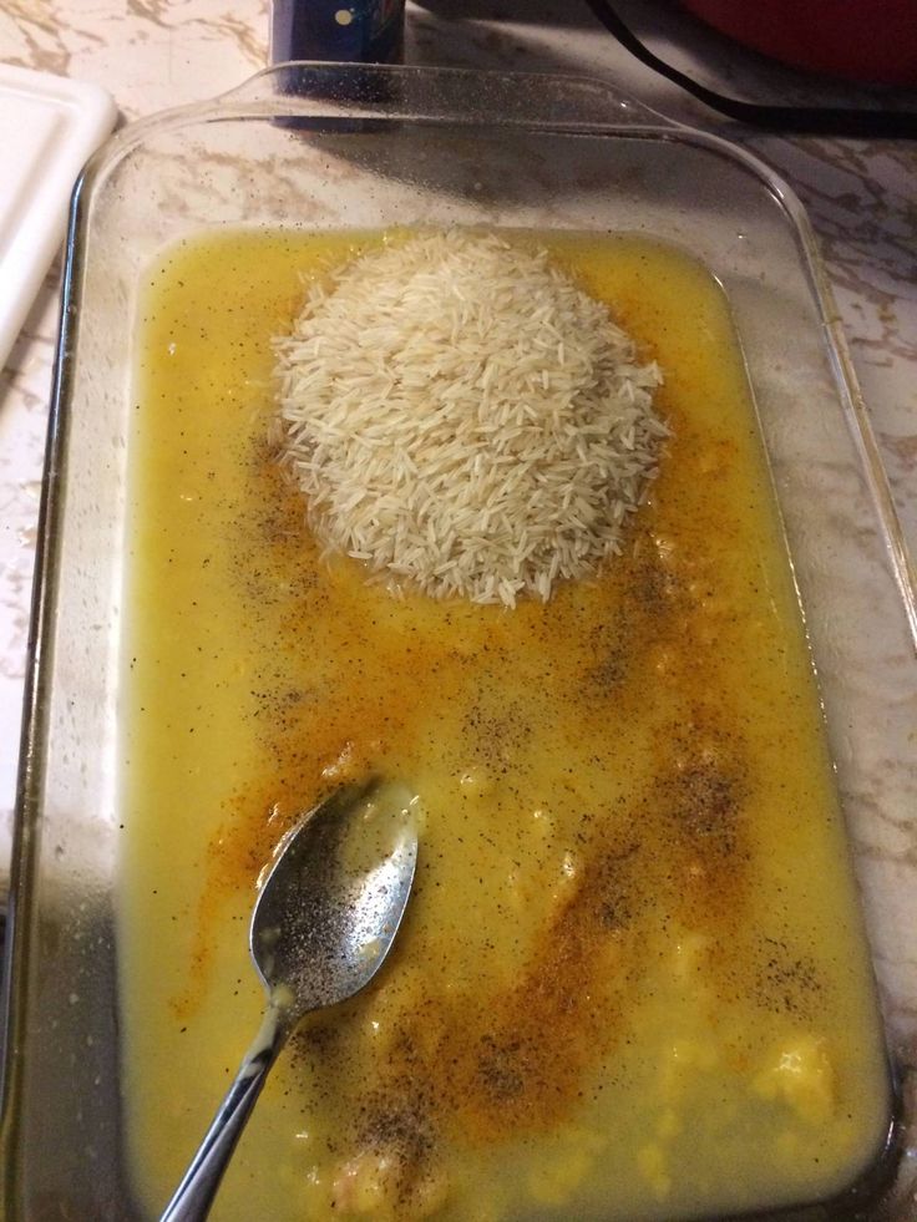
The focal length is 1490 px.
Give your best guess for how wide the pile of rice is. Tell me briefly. About 12.0 cm.
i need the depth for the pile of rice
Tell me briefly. It's about 46.1 cm away.
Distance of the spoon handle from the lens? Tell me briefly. Around 35.0 cm.
